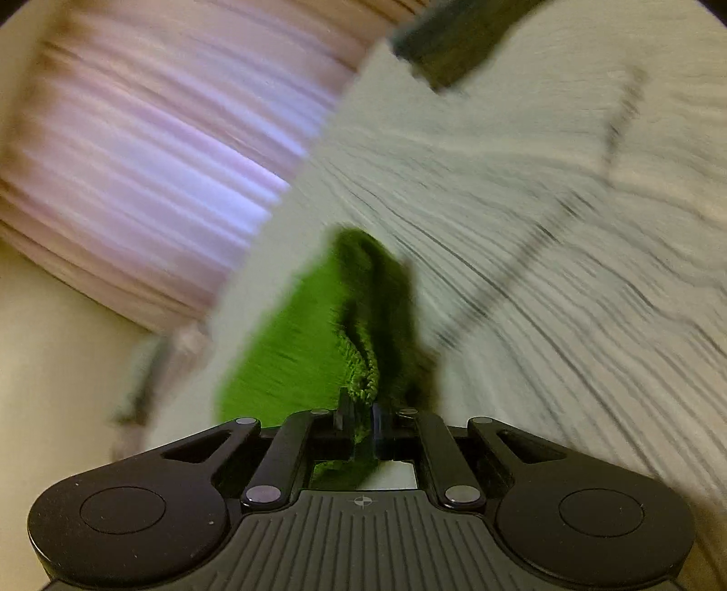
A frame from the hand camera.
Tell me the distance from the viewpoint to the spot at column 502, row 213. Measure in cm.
Estimated at 22.0 centimetres.
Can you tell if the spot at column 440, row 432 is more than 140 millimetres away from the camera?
no
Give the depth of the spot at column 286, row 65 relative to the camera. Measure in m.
The depth is 1.325 metres.
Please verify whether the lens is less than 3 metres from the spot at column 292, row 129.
yes
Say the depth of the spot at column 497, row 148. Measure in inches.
I'd say 10.0 inches.
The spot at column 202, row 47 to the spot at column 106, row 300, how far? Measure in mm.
Best guess: 1583 millimetres.
